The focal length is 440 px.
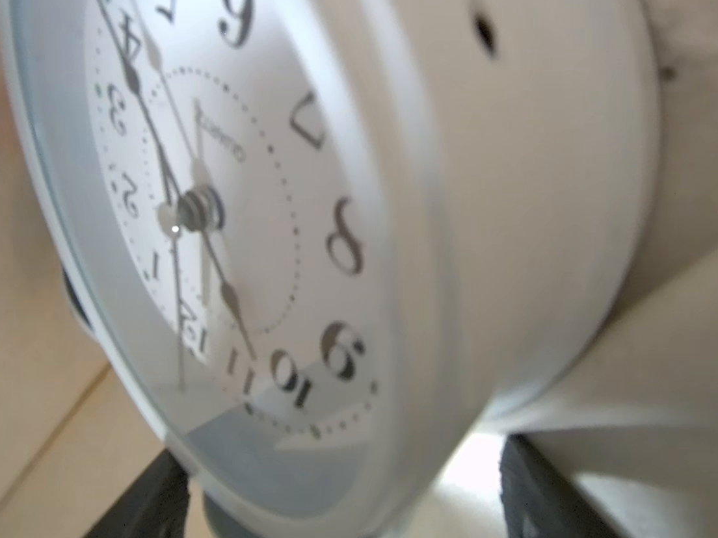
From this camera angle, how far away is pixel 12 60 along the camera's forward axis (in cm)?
9.9

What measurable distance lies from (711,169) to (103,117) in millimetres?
118

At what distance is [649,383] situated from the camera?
7.9cm

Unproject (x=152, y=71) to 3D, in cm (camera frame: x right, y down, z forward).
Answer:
(-4.1, -3.7, 8.2)

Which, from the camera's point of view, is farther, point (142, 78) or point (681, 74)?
point (142, 78)

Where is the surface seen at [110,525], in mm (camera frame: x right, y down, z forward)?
(-40, 38, 72)

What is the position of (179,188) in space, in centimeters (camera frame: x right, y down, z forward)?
(-3.9, -1.6, 9.1)

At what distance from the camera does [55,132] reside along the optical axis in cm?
10.7

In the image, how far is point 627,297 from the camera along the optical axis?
0.249 feet

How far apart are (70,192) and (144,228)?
0.027 m

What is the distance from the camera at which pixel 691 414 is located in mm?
76

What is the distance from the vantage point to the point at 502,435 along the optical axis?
102 mm

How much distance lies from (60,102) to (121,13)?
38mm

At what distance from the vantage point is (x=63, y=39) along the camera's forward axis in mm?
92

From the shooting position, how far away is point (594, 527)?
7.5 cm

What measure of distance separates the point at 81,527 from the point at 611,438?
11.22 inches

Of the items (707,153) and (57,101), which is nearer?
(707,153)

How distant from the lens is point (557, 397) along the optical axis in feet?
0.296

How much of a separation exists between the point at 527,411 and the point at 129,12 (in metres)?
0.109

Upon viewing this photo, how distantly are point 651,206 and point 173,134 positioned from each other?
8.6cm
